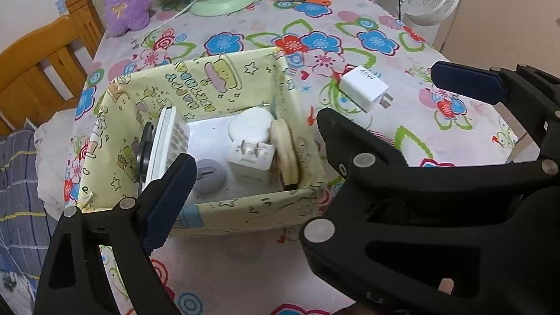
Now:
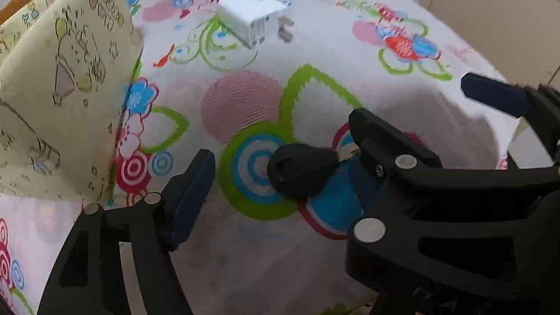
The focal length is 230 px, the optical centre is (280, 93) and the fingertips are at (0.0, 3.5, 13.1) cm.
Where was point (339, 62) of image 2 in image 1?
[416, 123]
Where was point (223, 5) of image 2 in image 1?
[347, 82]
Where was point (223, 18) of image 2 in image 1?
[344, 88]
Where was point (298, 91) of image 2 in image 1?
[400, 145]
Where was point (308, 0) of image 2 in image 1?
[387, 68]
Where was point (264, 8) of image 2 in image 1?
[376, 86]
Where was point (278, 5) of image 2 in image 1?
[382, 83]
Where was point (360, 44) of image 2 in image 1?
[424, 108]
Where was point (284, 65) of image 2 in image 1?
[390, 127]
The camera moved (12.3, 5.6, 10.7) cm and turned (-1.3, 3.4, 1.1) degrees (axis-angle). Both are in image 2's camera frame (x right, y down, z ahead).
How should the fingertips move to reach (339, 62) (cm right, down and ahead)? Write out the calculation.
Match in image 1: (416, 123)
Lens distortion: too large to triangulate
Estimated depth: about 17.6 cm
Right of the camera: about 4.7 cm
Down from the camera: about -2.5 cm
Offset = (right, down, depth) - fingertips = (4.7, -2.5, 17.6) - (0.0, 3.5, 13.1) = (4.7, -6.0, 4.5) cm
Between the fingers? no
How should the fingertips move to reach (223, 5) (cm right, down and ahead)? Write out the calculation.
Match in image 1: (347, 82)
Lens distortion: too large to triangulate
Estimated depth: about 19.2 cm
Right of the camera: about -5.1 cm
Down from the camera: about -7.9 cm
Offset = (right, down, depth) - fingertips = (-5.1, -7.9, 19.2) - (0.0, 3.5, 13.1) = (-5.1, -11.4, 6.1) cm
Between the fingers? no
